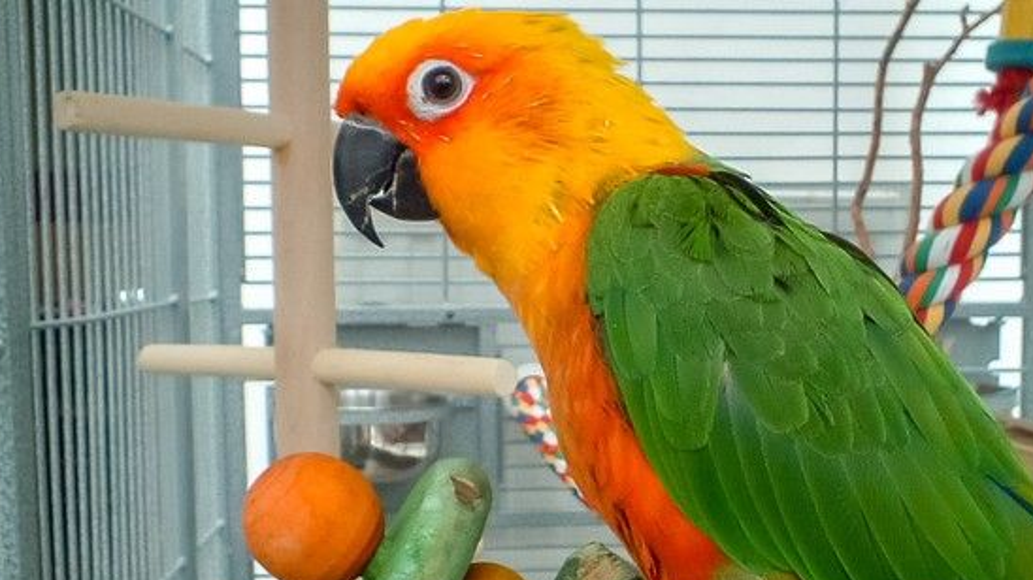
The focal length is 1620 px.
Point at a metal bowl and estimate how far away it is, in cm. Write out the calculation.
Location: (391, 432)
Endpoints: (342, 430), (438, 434)
Size in the image = sqrt((438 - 342)**2 + (434 - 430)**2) = 96 px
Real size ~ 5.0 cm
Depth = focal length * real size / size in the image = 1620 * 5.0 / 96 = 84.4 cm
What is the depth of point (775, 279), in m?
0.42
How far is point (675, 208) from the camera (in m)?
0.42
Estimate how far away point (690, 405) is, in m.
0.41
